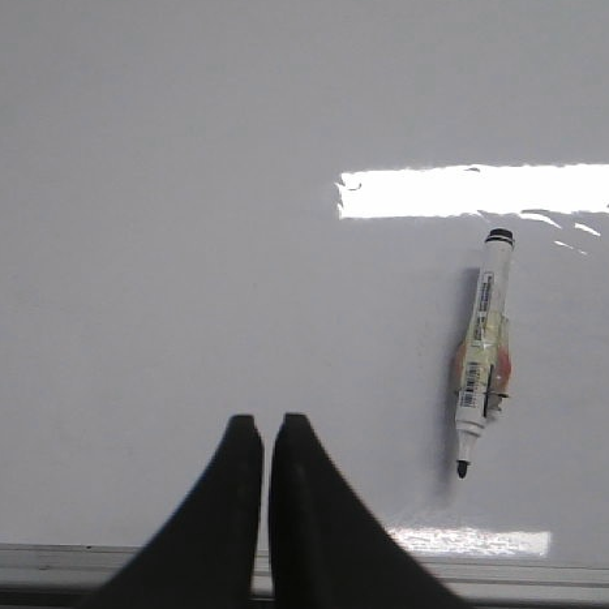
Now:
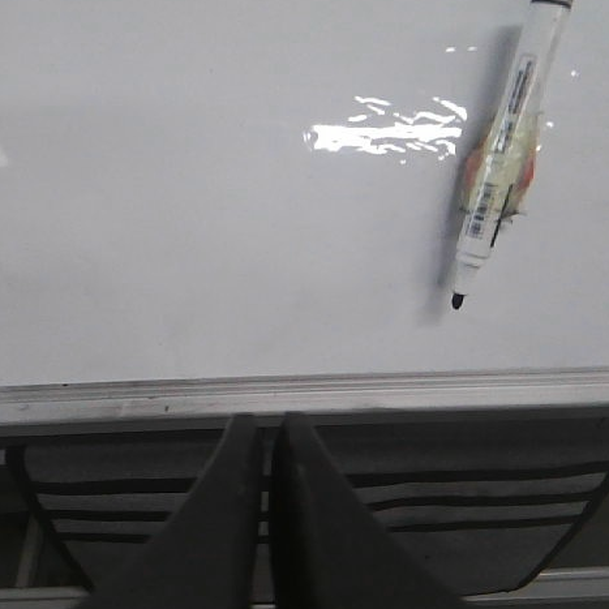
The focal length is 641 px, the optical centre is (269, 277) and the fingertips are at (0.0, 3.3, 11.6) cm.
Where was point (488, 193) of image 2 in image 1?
[474, 369]
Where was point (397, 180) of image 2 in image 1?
[399, 373]
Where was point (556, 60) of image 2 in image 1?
[510, 281]
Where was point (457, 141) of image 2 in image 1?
[445, 347]
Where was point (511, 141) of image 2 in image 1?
[485, 330]
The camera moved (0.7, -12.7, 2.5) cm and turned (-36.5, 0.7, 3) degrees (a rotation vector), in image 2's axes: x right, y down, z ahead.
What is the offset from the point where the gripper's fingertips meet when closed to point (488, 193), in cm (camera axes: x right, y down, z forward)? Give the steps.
In image 1: (474, 369)
Lens distortion: small
With the camera's turn undone = (474, 369) rotated by (36.5, -0.7, -3) degrees = (484, -81)
Shift in y = -81 - 193 = -274 px
Pixels from centre = -81 - 277 = -358 px
Depth = (focal length × move down - pixels from centre × move ahead) / shift = (641 × (-12.7) - (-358) × 2.5) / (-274) = (-8140.7 - (-895)) / (-274) = -7245.7 / (-274) = 26.4 cm
Right of the camera = (x - centre x) × depth / focal length = (488 - 269) × 26.4 / 641 = 9.0 cm
Down from the camera = (y - centre y) × depth / focal length = (193 - 277) × 26.4 / 641 = -3.5 cm
Offset = (right, down, depth) - fingertips = (9.0, -3.5, 26.4) - (0.0, 3.3, 11.6) = (9.0, -6.8, 14.8) cm
Between the fingers? no
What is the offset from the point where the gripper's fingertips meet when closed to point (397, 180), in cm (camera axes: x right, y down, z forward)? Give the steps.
In image 1: (399, 373)
Lens distortion: small
With the camera's turn undone = (399, 373) rotated by (36.5, -0.7, -3) degrees = (400, -71)
Shift in y = -71 - 180 = -251 px
Pixels from centre = -71 - 277 = -348 px
Depth = (focal length × move down - pixels from centre × move ahead) / shift = (641 × (-12.7) - (-348) × 2.5) / (-251) = (-8140.7 - (-870)) / (-251) = -7270.7 / (-251) = 29.0 cm
Right of the camera = (x - centre x) × depth / focal length = (397 - 269) × 29.0 / 641 = 5.8 cm
Down from the camera = (y - centre y) × depth / focal length = (180 - 277) × 29.0 / 641 = -4.4 cm
Offset = (right, down, depth) - fingertips = (5.8, -4.4, 29.0) - (0.0, 3.3, 11.6) = (5.8, -7.7, 17.4) cm
Between the fingers? no
